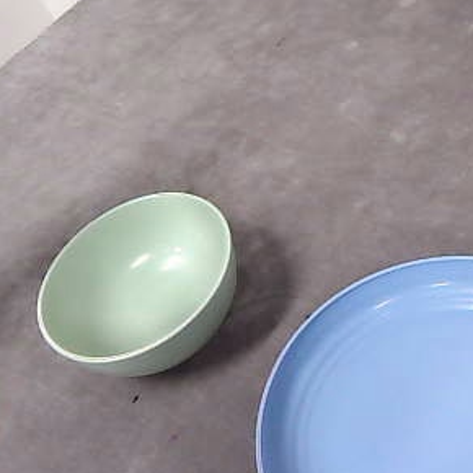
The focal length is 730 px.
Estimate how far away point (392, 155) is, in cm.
54.2
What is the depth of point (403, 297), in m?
0.437
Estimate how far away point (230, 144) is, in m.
0.617
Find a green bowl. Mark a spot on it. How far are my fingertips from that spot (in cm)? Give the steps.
Where the fingertips would meet: pixel (265, 394), depth ≈ 12.3 cm
Green bowl: pixel (139, 289), depth ≈ 52.6 cm
Forward = object depth - fingertip depth = 52.6 - 12.3 = 40.3 cm
Right of the fingertips ≈ -8.7 cm
Down from the fingertips ≈ 2.2 cm
Distance = √(forward² + right² + down²) = √(40.3² + (-8.7)² + 2.2²) = 41.3 cm
